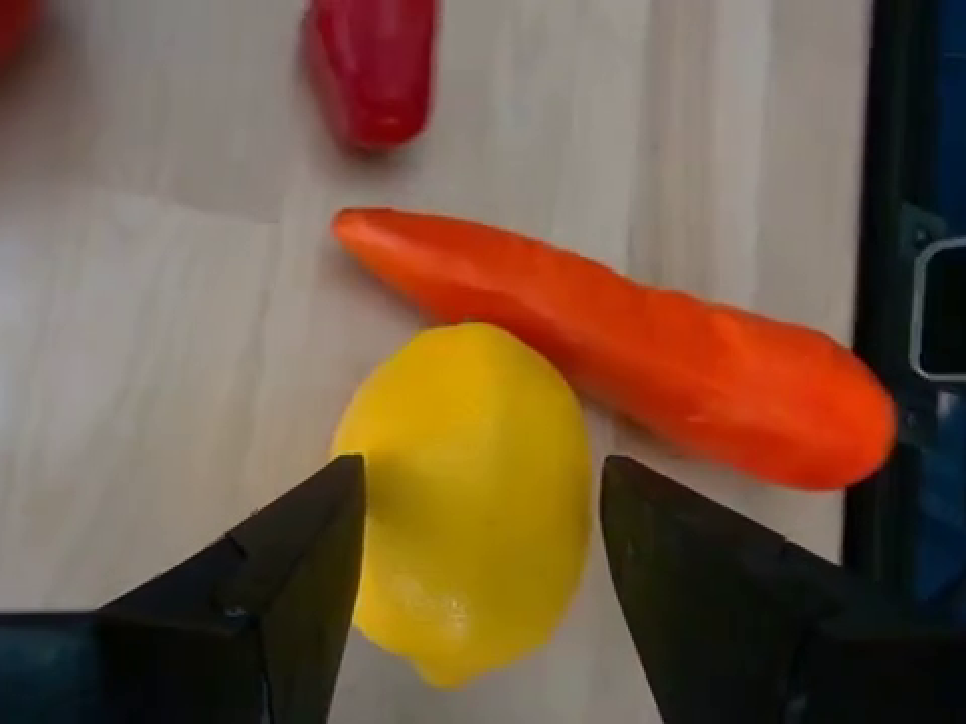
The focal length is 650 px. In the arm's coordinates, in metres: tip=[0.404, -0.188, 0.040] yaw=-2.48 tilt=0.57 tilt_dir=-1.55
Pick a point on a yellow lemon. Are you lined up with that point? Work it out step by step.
Yellow lemon: at (465, 501)
Where the gripper would land: (484, 481)
Error right in the picture ≈ -0.002 m
Error up in the picture ≈ -0.003 m
Picture right, in the arm's axes = (cos(yaw), sin(yaw)) = (cos(-2.48), sin(-2.48)) = (-0.789, -0.614)
Picture up, in the arm's axes = (-sin(yaw), cos(yaw)) = (0.614, -0.789)
Move = error right * picture right + error up * picture up = -0.002 * (-0.789, -0.614) + (-0.003) * (0.614, -0.789) = (0.000, 0.004) m
Goal = tip + move = (0.404, -0.188) + (0.000, 0.004) = (0.404, -0.184) m
Distance to move = sqrt(0.000^2 + 0.004^2) = 0.004 m
Lined up (within 0.02 m)? 0.004 < 0.02, so yes
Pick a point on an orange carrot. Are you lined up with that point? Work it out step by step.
Orange carrot: at (640, 352)
Where the gripper would land: (484, 481)
Error right in the picture ≈ 0.049 m
Error up in the picture ≈ 0.026 m
Picture right, in the arm's axes = (cos(yaw), sin(yaw)) = (cos(-2.48), sin(-2.48)) = (-0.789, -0.614)
Picture up, in the arm's axes = (-sin(yaw), cos(yaw)) = (0.614, -0.789)
Move = error right * picture right + error up * picture up = 0.049 * (-0.789, -0.614) + 0.026 * (0.614, -0.789) = (-0.023, -0.051) m
Goal = tip + move = (0.404, -0.188) + (-0.023, -0.051) = (0.381, -0.239) m
Distance to move = sqrt((-0.023)^2 + (-0.051)^2) = 0.056 m
Lined up (within 0.02 m)? 0.056 >= 0.02, so no
